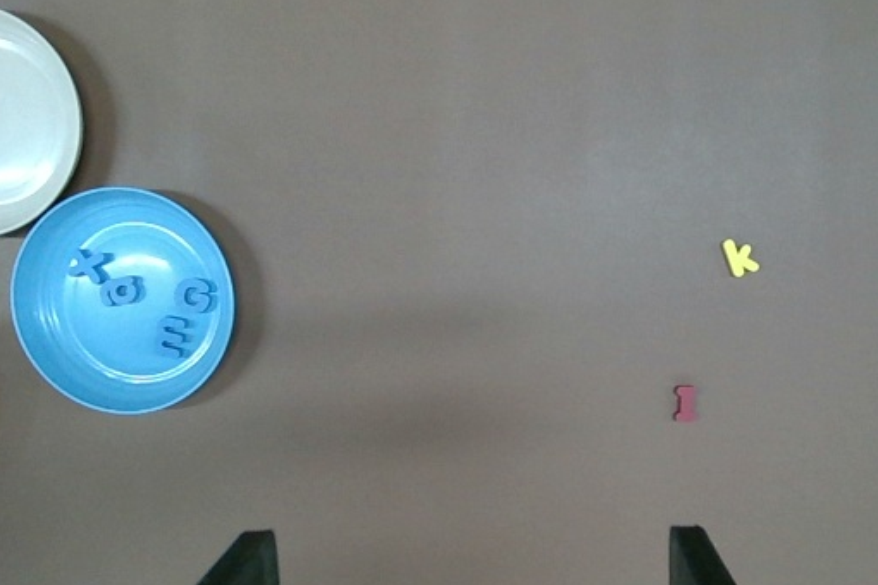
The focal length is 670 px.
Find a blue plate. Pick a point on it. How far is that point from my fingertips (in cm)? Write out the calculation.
Where the fingertips would meet: pixel (474, 538), depth ≈ 16.4 cm
Blue plate: pixel (123, 296), depth ≈ 59.0 cm
Ahead = object depth - fingertip depth = 59.0 - 16.4 = 42.6 cm
Right of the fingertips ≈ -34.1 cm
Down from the fingertips ≈ -5.9 cm
Total distance = sqrt(ahead^2 + right^2 + down^2) = sqrt(42.6^2 + (-34.1)^2 + (-5.9)^2) = 54.9 cm
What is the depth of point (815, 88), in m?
0.564
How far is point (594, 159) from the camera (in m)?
0.575
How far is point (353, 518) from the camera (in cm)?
60.7
